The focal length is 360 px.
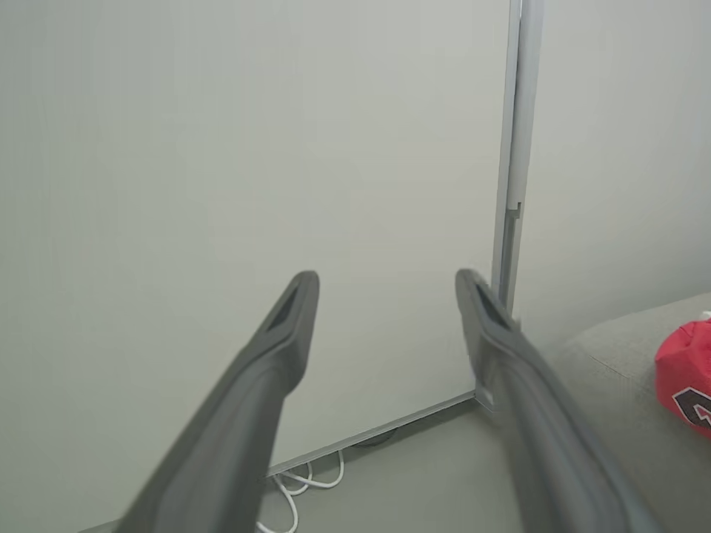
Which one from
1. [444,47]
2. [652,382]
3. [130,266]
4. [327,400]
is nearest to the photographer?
[652,382]

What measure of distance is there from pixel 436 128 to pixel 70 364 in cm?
63.5

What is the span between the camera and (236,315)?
570mm

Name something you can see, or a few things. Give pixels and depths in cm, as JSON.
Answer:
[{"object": "seat", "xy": [635, 400], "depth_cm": 40.2}]

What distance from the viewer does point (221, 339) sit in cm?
57.2

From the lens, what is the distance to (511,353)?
7.3 cm

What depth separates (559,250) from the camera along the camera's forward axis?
79.0 centimetres

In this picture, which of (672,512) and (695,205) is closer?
(672,512)

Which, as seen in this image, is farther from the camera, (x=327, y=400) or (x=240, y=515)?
(x=327, y=400)

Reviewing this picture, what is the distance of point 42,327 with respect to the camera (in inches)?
19.13

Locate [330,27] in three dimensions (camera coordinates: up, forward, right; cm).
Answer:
(33.7, 50.0, -3.5)

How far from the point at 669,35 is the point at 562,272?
609 millimetres

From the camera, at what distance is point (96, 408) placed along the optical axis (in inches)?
21.11

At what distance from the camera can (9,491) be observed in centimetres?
52.4

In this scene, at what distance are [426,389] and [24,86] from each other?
77.1cm

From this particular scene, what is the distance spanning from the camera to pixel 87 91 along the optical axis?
17.11 inches

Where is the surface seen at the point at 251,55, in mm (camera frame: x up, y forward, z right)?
(277, 480, -136)
